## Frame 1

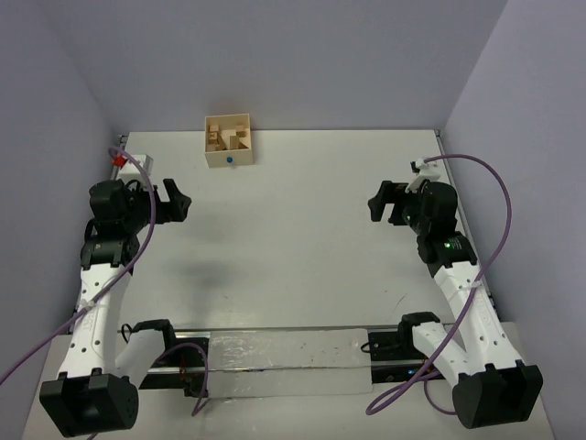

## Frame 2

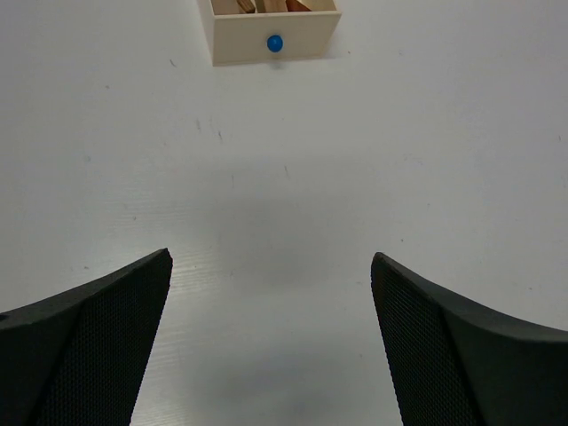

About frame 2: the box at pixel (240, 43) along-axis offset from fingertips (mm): 331
